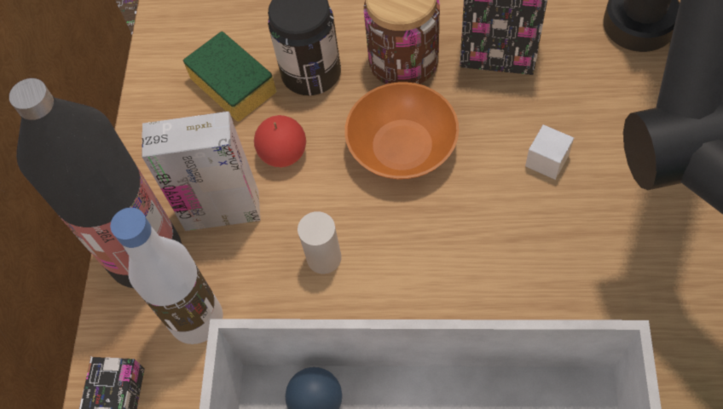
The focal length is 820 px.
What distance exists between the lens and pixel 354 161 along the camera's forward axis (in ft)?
3.200

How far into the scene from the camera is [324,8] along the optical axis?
3.052 ft

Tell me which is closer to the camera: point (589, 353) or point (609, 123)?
point (589, 353)

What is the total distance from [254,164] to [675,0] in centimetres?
55.4

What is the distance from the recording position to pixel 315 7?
3.057 feet

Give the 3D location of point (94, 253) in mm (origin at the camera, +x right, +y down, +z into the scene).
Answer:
(-276, 51, 847)

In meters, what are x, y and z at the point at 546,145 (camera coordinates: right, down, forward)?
(0.209, -0.067, 0.923)

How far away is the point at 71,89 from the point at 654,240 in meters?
0.888

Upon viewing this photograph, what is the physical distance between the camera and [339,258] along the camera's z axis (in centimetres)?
90.6

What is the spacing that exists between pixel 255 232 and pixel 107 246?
7.09 inches

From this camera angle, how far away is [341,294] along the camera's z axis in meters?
0.897

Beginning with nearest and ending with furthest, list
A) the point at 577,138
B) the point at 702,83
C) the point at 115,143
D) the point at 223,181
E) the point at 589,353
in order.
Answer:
1. the point at 702,83
2. the point at 115,143
3. the point at 589,353
4. the point at 223,181
5. the point at 577,138

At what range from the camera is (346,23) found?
1.075 meters

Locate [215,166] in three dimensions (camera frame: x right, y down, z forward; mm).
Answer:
(-148, -38, 832)

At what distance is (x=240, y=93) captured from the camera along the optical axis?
38.82 inches

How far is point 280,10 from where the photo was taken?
933 millimetres

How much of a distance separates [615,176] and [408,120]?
24.9 cm

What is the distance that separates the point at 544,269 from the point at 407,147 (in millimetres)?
216

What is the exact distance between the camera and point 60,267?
122.6 cm

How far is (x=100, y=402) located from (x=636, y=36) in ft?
2.423

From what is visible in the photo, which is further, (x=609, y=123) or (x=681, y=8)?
(x=609, y=123)

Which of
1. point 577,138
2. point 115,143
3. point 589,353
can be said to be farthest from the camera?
point 577,138
